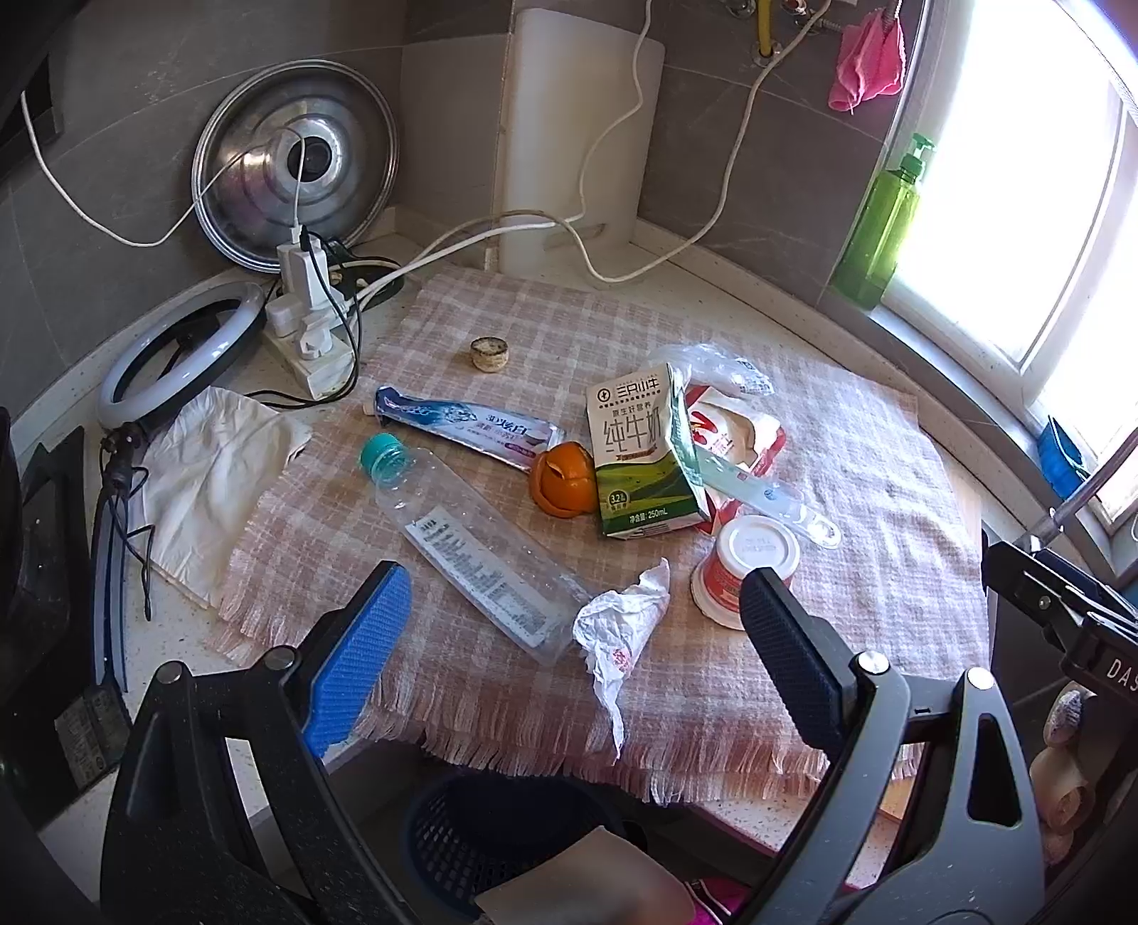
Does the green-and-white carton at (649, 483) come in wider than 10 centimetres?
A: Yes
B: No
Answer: B
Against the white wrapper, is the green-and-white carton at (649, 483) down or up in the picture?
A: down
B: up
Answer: B
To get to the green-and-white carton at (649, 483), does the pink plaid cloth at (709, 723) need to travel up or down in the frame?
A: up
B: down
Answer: A
